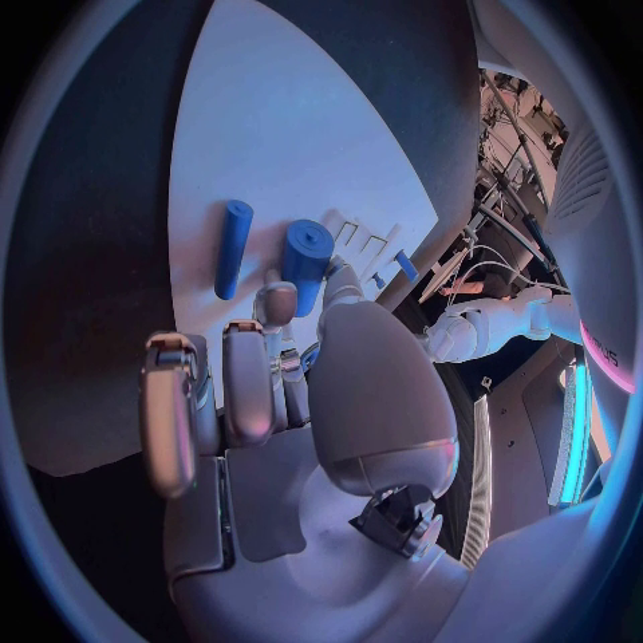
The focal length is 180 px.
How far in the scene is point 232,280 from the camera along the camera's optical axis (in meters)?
0.100

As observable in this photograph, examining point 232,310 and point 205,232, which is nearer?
point 205,232

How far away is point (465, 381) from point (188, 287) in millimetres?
3026

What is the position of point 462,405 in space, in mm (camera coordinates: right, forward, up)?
(1838, 1733, -850)

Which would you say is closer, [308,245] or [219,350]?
[308,245]

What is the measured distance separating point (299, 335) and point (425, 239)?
301 millimetres

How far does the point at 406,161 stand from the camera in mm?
132

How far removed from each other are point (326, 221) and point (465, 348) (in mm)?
375

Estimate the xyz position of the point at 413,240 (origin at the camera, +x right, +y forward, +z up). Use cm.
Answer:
(17.0, 27.8, 11.3)

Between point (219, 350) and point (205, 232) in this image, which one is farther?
point (219, 350)

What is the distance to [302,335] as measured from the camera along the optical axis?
280 mm

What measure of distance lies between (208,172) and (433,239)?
455 millimetres

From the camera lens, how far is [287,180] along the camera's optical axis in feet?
0.303

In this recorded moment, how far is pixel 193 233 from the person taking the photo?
0.079 meters

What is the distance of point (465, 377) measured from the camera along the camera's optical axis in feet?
6.640

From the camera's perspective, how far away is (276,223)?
0.110m

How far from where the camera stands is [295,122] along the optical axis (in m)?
0.070

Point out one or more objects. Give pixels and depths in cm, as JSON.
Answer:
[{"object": "short blue cylinder", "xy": [306, 249], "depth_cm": 11.1}]
